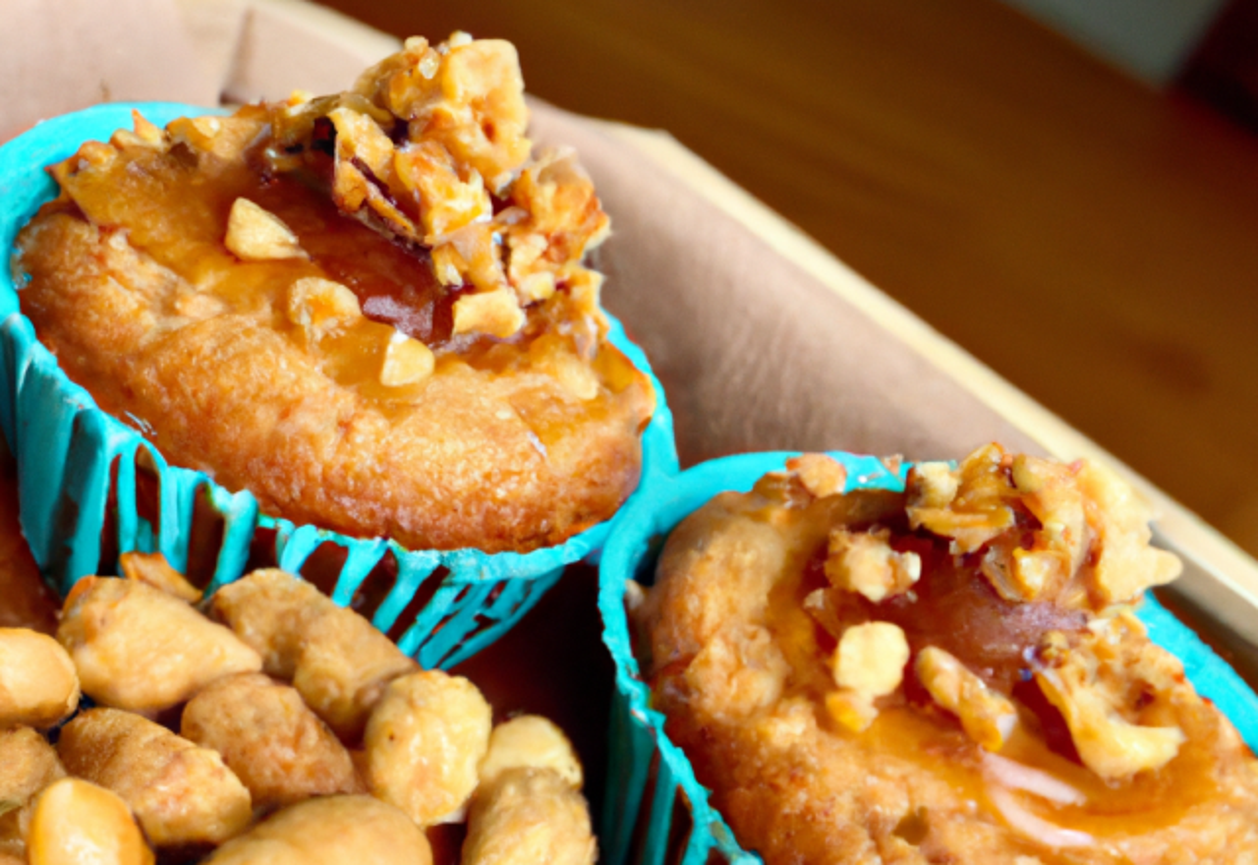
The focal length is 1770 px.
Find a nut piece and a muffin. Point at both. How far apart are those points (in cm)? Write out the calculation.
Nut piece: pixel (313, 645), depth ≈ 16.6 cm
Muffin: pixel (352, 307), depth ≈ 18.3 cm
Gap in the image plane ≈ 3.3 cm
Depth gap = 18.3 − 16.6 = 1.7 cm
Total distance = √(gap in the image plane² + depth gap²) = √(3.3² + 1.7²) = 3.7 cm
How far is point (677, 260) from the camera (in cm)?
25.0
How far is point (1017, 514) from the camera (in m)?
0.170
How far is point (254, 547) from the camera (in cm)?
18.4
